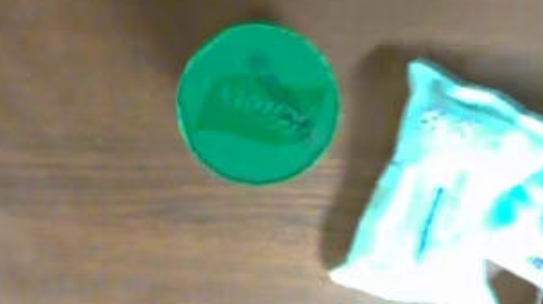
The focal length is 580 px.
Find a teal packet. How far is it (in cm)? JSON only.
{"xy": [477, 143], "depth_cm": 27.4}
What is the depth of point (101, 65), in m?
0.314
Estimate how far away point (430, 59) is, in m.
0.315
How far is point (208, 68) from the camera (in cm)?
23.1
